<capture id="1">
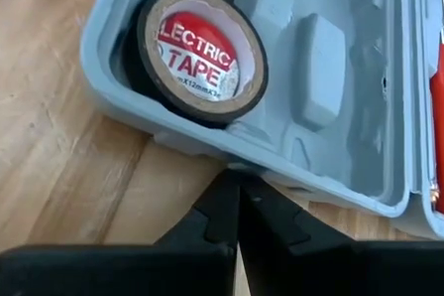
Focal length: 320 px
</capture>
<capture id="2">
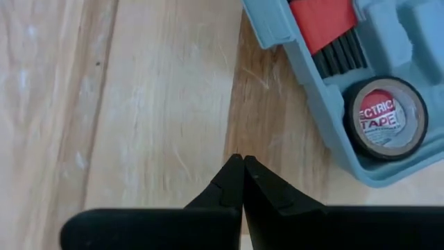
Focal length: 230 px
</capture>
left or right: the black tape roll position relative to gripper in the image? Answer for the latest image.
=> right
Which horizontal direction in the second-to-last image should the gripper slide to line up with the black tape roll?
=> left
